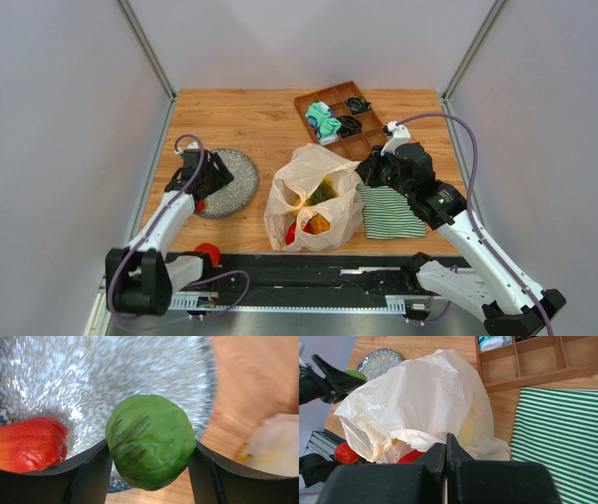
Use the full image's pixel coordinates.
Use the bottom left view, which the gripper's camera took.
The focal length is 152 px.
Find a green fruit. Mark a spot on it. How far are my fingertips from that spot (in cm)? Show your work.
Where the fingertips would meet: pixel (150, 440), depth ≈ 14.9 cm
Green fruit: pixel (151, 440), depth ≈ 9.0 cm
Ahead = object depth - fingertip depth = 9.0 - 14.9 = -5.9 cm
Right of the fingertips ≈ 0.0 cm
Down from the fingertips ≈ -0.7 cm
Total distance = √(ahead² + right² + down²) = √((-5.9)² + 0.0² + (-0.7)²) = 5.9 cm
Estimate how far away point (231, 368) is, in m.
0.255
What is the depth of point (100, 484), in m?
0.104
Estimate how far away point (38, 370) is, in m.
0.160
